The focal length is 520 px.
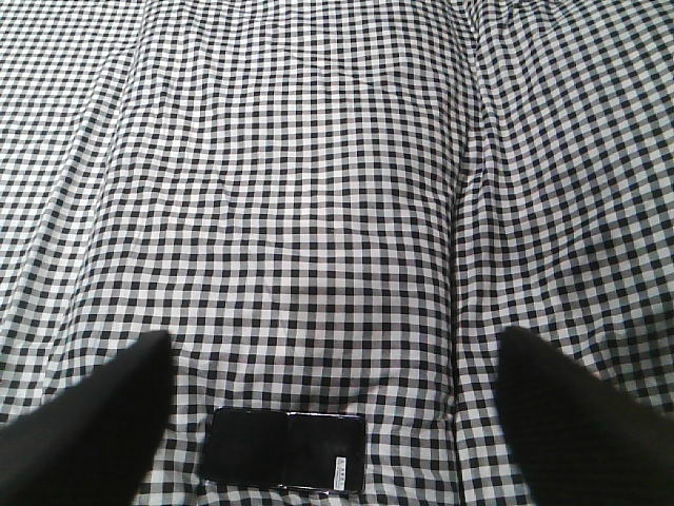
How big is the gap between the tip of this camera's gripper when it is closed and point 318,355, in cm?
46.3

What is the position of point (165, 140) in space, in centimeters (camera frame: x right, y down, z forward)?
(-24.4, -13.6, 73.5)

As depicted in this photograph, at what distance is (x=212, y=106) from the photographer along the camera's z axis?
2.508ft

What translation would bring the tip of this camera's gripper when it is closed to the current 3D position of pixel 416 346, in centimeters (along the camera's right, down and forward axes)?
(8.4, 8.9, 45.4)

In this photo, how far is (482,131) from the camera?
2.577 feet

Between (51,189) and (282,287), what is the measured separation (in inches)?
16.68

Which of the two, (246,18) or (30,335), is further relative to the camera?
(246,18)

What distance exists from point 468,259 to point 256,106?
1.204 feet

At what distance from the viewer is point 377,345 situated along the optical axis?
0.57 meters

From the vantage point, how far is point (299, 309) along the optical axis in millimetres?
591

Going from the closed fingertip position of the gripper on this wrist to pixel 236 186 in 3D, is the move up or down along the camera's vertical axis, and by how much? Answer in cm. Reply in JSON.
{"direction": "up", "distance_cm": 9.8}

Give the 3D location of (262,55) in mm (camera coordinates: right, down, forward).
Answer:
(-119, -284, 814)

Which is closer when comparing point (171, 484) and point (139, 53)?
point (171, 484)

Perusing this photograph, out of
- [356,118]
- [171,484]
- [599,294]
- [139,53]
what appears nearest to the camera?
[171,484]

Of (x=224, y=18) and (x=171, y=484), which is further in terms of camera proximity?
(x=224, y=18)

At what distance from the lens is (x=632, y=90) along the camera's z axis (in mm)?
690

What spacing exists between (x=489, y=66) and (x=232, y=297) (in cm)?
54.6

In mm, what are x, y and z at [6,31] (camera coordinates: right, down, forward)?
(-608, -378, 957)

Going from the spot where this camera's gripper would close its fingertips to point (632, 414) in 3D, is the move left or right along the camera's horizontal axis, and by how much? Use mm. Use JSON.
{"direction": "right", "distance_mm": 47}

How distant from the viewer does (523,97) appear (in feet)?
2.56

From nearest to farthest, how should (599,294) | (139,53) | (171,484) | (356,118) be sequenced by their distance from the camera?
(171,484), (599,294), (356,118), (139,53)

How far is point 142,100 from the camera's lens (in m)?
0.78

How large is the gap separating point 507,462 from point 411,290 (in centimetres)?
20.7

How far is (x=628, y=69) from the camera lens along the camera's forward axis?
0.71m

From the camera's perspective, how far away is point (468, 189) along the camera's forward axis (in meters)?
0.74

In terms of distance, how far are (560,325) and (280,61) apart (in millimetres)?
542

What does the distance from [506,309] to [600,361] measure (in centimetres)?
11.7
